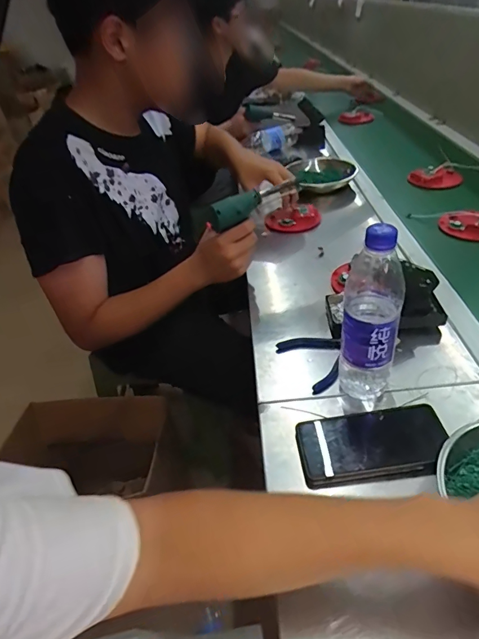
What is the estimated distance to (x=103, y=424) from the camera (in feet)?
3.58

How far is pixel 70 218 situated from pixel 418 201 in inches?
53.73

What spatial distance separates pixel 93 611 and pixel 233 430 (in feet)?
3.28

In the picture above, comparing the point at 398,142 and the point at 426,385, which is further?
the point at 398,142

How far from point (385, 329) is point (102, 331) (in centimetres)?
56.1

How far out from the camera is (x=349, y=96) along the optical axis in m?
1.97

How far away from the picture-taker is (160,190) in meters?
0.86

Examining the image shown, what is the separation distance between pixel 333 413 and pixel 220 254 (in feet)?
1.15

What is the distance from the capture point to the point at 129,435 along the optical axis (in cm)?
107.3

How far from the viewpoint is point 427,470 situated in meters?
0.45

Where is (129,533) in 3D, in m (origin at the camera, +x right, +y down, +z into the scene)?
(-0.077, 0.150, 0.297)

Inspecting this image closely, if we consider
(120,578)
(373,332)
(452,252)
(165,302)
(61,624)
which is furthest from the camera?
(452,252)

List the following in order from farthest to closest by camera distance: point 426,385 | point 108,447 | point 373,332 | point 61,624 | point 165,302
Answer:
1. point 108,447
2. point 165,302
3. point 426,385
4. point 373,332
5. point 61,624

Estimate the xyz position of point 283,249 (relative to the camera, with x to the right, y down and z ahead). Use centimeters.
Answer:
(10.1, -15.9, 96.9)

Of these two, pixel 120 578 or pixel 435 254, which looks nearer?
pixel 120 578

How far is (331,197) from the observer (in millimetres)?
1103

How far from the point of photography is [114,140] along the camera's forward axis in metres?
0.83

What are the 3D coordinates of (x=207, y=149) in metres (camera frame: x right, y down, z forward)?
(-0.086, -0.449, 1.119)

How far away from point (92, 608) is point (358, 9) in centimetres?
292.2

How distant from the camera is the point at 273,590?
0.33 metres

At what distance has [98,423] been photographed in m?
1.09

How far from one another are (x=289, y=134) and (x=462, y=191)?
67.4cm

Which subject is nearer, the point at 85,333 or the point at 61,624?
the point at 61,624
